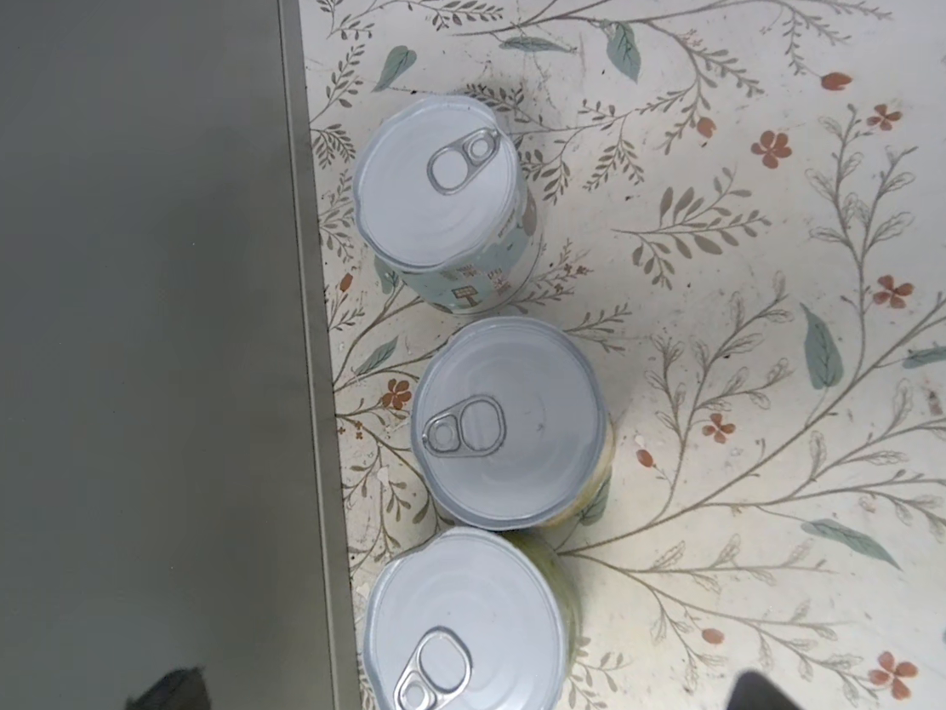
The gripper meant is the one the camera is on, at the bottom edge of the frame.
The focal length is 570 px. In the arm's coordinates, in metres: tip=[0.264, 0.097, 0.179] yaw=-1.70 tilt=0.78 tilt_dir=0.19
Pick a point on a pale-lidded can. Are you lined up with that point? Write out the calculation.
Pale-lidded can: at (447, 214)
Going straight down, the gripper lands at: (555, 620)
Error right in the picture ≈ -0.039 m
Error up in the picture ≈ 0.149 m
Picture right, in the arm's axes = (cos(yaw), sin(yaw)) = (cos(-1.70), sin(-1.70)) = (-0.129, -0.992)
Picture up, in the arm's axes = (-sin(yaw), cos(yaw)) = (0.992, -0.129)
Move = error right × picture right + error up × picture up = -0.039 × (-0.129, -0.992) + 0.149 × (0.992, -0.129) = (0.153, 0.019) m
New position = tip + move = (0.264, 0.097) + (0.153, 0.019) = (0.417, 0.116) m
Distance to move = √(0.153² + 0.019²) = 0.154 m
Lined up (within 0.02 m)? 0.154 ≥ 0.02, so no
